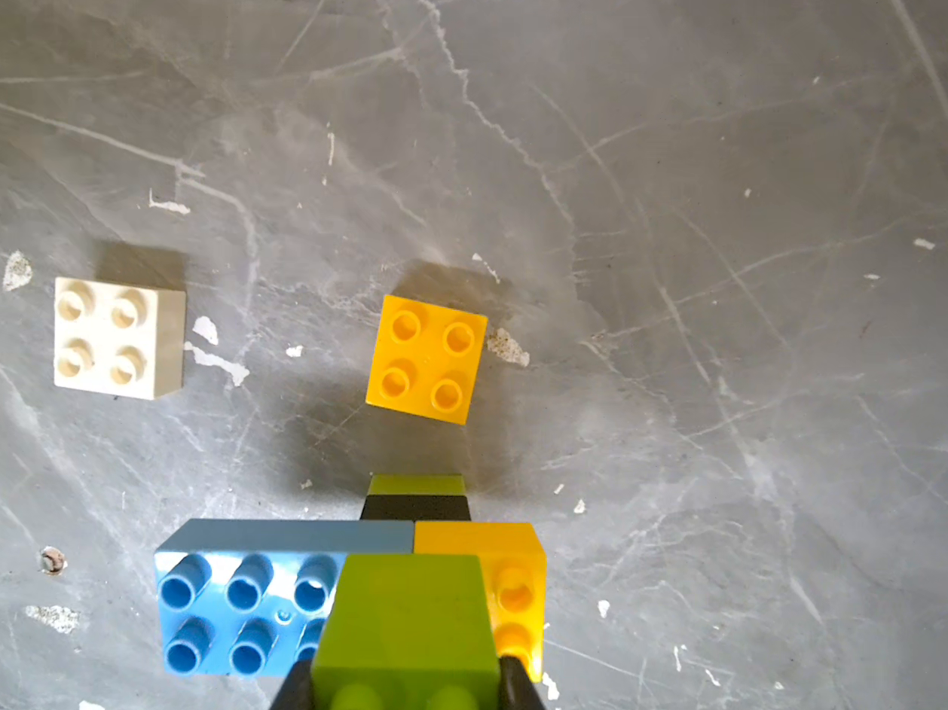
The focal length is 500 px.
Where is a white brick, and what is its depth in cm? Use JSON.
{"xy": [114, 337], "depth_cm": 14.1}
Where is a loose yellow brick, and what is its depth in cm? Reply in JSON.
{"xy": [424, 358], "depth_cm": 13.4}
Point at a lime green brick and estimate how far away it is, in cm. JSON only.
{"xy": [407, 608], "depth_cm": 9.3}
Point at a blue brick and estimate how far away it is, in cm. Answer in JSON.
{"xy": [243, 608], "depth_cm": 11.9}
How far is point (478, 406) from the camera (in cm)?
15.8
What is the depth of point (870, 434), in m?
0.158
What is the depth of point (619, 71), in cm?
14.0
